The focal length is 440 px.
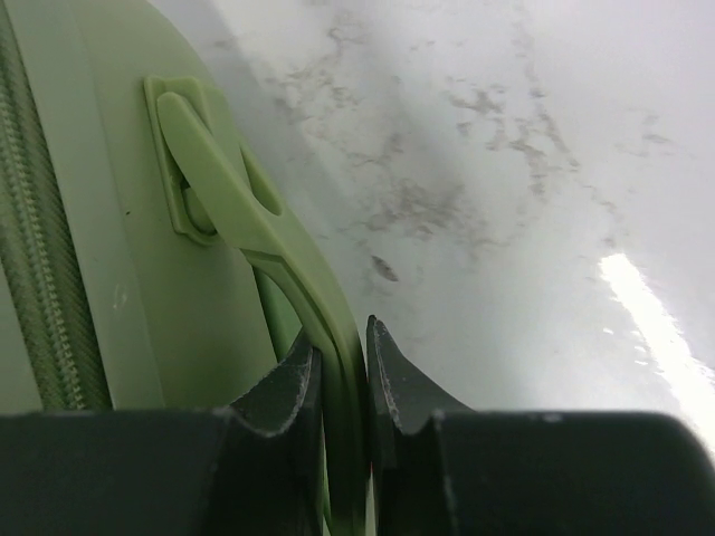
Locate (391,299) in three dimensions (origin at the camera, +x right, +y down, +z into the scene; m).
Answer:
(0.015, 0.013, 0.182)

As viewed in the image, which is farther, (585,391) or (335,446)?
(585,391)

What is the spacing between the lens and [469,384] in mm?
173

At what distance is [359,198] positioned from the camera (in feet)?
0.60

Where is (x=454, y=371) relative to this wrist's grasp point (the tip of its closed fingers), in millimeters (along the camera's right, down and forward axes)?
(42, 20, 26)

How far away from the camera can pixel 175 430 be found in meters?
0.03

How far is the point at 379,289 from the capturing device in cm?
18.4

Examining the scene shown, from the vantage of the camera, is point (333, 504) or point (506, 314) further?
point (506, 314)

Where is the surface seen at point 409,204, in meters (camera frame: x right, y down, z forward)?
(0.022, -0.026, 0.174)

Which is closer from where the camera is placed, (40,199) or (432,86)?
(40,199)

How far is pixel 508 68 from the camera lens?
0.15 metres

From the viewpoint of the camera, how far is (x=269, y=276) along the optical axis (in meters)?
0.11

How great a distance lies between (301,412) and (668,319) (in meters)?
0.13

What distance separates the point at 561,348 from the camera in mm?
158

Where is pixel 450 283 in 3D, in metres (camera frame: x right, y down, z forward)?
(0.037, 0.005, 0.172)

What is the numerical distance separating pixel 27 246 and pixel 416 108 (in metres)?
0.13

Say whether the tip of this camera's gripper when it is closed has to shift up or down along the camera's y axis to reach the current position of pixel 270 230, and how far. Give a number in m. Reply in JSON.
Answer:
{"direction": "up", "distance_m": 0.030}

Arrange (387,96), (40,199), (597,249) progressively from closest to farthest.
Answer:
(40,199)
(597,249)
(387,96)

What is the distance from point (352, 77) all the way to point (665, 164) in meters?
0.12

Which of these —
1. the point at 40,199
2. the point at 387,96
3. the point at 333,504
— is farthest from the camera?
the point at 387,96

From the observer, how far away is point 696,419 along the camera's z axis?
144 mm

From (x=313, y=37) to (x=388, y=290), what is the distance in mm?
111

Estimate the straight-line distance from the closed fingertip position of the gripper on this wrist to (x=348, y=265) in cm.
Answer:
4.5

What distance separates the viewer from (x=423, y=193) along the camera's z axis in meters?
0.17

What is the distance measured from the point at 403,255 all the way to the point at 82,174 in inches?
4.58

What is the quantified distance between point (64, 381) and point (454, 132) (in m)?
0.14

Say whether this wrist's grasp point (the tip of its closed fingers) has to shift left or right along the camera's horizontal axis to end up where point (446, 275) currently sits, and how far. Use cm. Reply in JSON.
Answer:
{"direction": "right", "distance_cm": 3.8}
